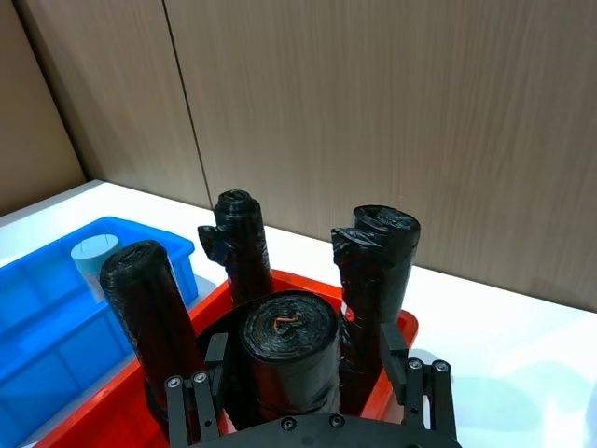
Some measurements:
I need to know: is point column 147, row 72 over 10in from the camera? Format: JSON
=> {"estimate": true}
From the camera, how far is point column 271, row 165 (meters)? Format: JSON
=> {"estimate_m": 0.52}
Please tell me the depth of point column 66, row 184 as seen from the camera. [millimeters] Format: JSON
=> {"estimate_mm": 816}
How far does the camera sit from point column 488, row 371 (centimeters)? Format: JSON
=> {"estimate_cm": 32}
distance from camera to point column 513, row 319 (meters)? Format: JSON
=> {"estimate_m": 0.37}
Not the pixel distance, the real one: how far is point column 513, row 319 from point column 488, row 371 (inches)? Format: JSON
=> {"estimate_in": 3}
